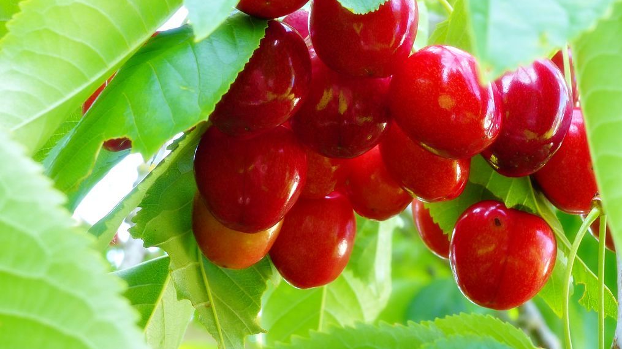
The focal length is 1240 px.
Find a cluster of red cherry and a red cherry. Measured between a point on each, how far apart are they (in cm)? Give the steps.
Cluster of red cherry: at (378, 138), depth ≈ 27.4 cm
Red cherry: at (529, 118), depth ≈ 26.7 cm
Difference across the image ≈ 3.3 cm
Depth difference = 27.4 − 26.7 = 0.7 cm
Straight-line distance = √(difference across the image² + depth difference²) = √(3.3² + 0.7²) = 3.4 cm
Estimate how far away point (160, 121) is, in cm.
23.5
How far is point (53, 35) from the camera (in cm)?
22.8
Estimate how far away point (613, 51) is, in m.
0.210
